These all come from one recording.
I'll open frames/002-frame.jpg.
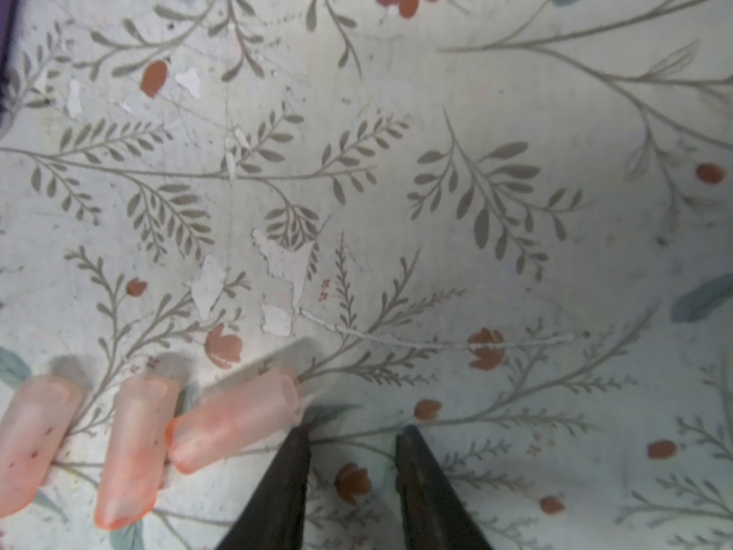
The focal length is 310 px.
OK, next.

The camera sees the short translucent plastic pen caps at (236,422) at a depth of 9.2 cm.
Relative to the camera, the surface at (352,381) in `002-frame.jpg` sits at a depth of 9.6 cm.
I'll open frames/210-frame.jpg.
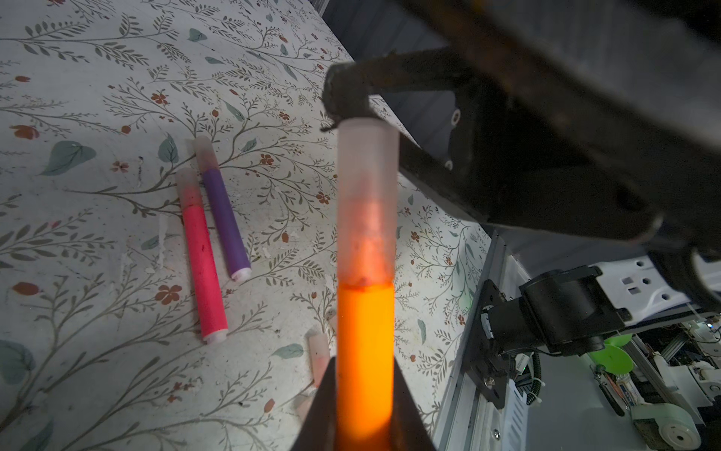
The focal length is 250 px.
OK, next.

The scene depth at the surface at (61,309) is 14.0 cm.
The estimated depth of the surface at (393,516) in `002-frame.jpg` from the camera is 9.8 cm.
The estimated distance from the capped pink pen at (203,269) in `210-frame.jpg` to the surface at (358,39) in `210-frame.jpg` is 68.2 cm.
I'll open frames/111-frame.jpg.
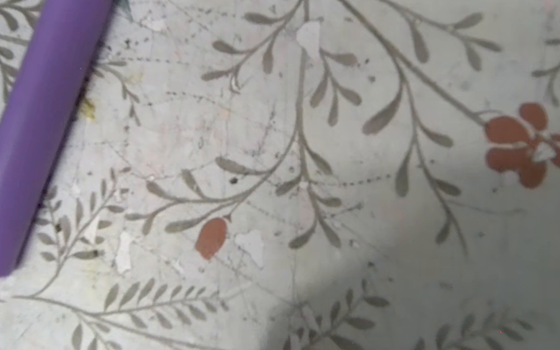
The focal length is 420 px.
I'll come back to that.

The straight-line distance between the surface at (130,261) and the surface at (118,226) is 1.0 cm.
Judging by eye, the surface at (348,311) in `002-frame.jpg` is 9.4 cm from the camera.
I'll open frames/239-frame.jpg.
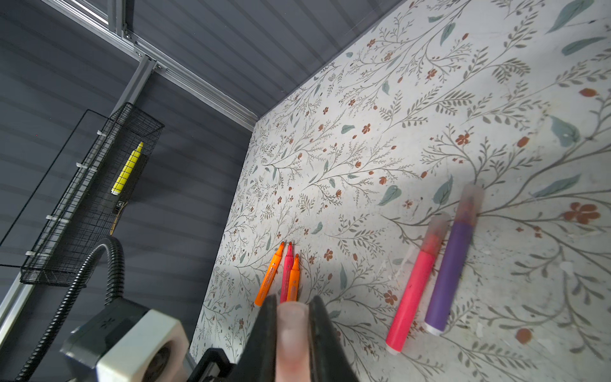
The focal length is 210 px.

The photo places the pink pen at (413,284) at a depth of 21.2 cm.
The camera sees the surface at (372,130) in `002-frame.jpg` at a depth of 9.1 cm.
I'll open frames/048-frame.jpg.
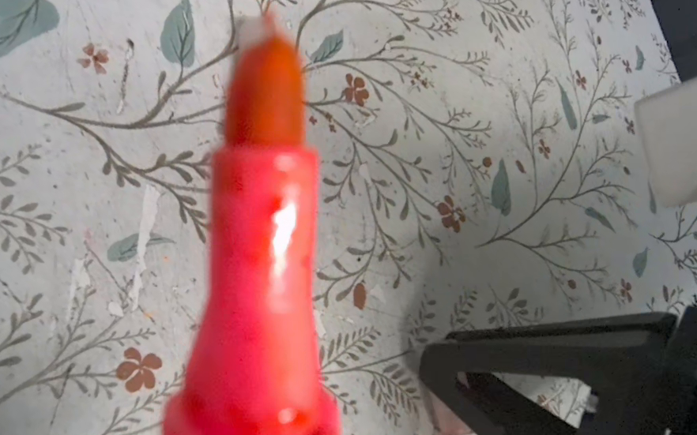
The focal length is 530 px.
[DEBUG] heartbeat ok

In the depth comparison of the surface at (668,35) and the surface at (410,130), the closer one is the surface at (410,130).
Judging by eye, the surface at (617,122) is 44.5 cm from the camera.
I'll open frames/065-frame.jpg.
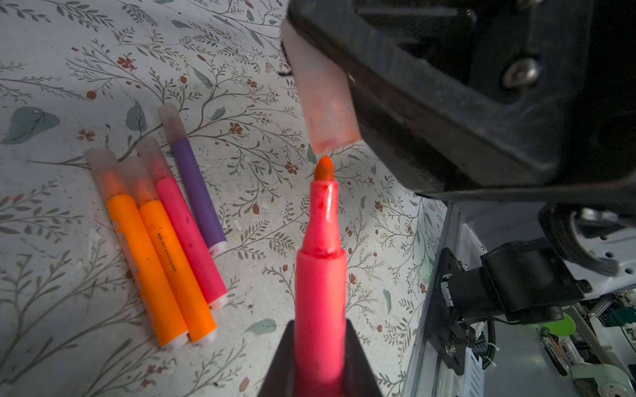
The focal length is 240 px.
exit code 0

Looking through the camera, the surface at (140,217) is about 16.2 cm away.
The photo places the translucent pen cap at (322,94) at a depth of 6.8 cm.
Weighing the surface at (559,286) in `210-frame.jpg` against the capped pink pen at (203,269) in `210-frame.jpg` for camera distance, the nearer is the capped pink pen at (203,269) in `210-frame.jpg`.
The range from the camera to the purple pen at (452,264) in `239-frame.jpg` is 19.4 cm.
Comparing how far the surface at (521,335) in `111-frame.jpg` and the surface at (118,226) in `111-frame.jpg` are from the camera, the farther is the surface at (118,226) in `111-frame.jpg`.
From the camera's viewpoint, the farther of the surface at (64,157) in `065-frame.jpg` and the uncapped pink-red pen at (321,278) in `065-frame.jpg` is the surface at (64,157) in `065-frame.jpg`.
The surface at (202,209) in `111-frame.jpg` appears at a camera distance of 11.1 cm.
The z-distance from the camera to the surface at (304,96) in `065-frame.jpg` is 7.0 cm.
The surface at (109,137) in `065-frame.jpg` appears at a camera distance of 18.0 cm.
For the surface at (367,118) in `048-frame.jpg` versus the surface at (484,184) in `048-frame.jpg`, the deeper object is the surface at (484,184) in `048-frame.jpg`.
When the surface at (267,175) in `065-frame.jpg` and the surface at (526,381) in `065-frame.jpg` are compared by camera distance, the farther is the surface at (526,381) in `065-frame.jpg`.
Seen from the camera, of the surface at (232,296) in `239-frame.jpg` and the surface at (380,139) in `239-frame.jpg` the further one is the surface at (232,296) in `239-frame.jpg`.
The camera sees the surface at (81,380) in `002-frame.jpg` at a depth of 9.5 cm.
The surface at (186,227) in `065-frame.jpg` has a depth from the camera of 17.3 cm.
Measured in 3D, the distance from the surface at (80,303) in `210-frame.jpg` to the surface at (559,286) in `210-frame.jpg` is 42.4 cm.
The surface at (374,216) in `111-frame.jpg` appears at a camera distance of 10.2 cm.
